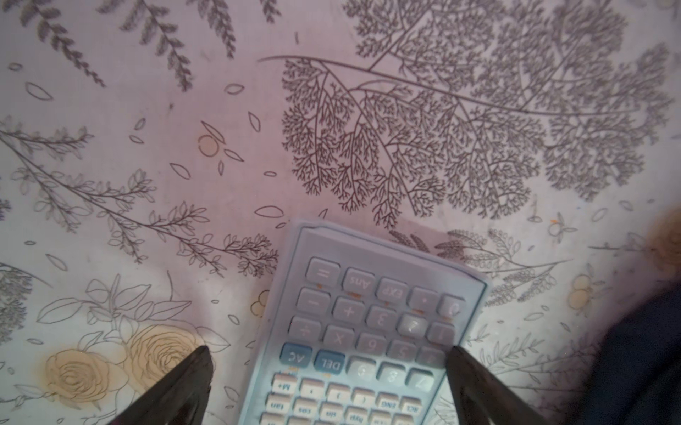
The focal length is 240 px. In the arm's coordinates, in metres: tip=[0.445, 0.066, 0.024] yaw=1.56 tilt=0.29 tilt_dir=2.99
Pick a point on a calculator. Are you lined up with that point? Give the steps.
Calculator: at (372, 307)
Spot straight below the gripper: (328, 360)
Gap right in the image ≈ 0.017 m
Gap up in the image ≈ 0.022 m
Image right, in the arm's axes = (cos(yaw), sin(yaw)) = (cos(1.56), sin(1.56)) = (0.011, 1.000)
Image up, in the arm's axes = (-sin(yaw), cos(yaw)) = (-1.000, 0.011)
Move = gap right * image right + gap up * image up = 0.017 * (0.011, 1.000) + 0.022 * (-1.000, 0.011) = (-0.022, 0.017) m
Target = tip + move = (0.445, 0.066) + (-0.022, 0.017) = (0.423, 0.083) m
Distance to move = sqrt((-0.022)^2 + 0.017^2) = 0.028 m
Lined up (within 0.02 m)? 0.028 >= 0.02, so no
